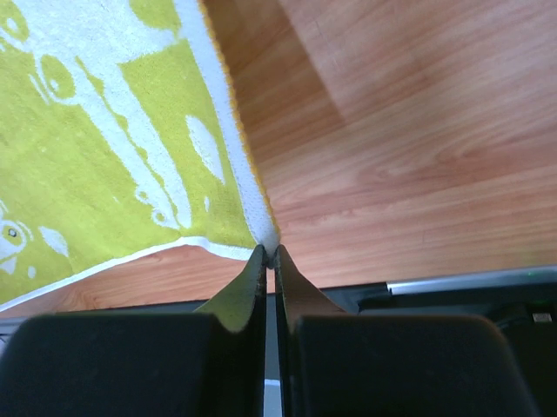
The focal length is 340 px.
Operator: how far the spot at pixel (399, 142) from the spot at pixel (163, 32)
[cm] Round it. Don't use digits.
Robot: twelve centimetres
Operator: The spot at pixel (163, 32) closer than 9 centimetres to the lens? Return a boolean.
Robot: false
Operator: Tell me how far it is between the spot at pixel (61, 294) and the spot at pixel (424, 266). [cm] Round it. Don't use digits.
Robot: forty-three centimetres
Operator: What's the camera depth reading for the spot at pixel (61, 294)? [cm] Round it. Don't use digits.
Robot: forty-three centimetres
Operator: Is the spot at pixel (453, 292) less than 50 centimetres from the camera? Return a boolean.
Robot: true
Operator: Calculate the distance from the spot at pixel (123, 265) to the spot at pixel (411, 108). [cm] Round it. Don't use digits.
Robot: twenty-nine centimetres
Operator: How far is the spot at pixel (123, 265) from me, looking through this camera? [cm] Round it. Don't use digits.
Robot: thirty-two centimetres
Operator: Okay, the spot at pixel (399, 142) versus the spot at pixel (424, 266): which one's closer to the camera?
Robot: the spot at pixel (399, 142)
